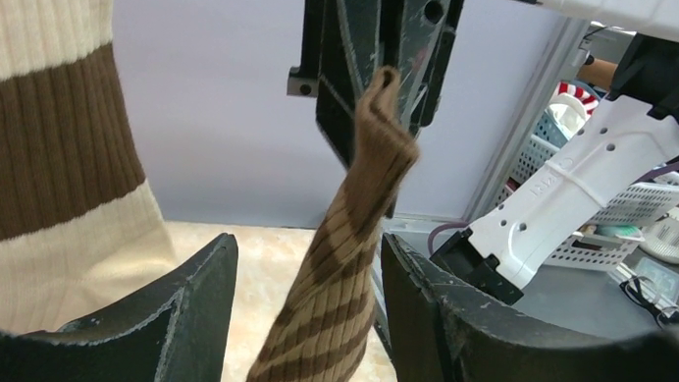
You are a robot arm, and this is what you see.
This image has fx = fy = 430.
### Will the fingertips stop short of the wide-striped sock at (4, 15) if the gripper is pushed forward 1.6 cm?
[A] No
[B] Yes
[B] Yes

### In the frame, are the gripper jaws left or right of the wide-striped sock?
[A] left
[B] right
[B] right

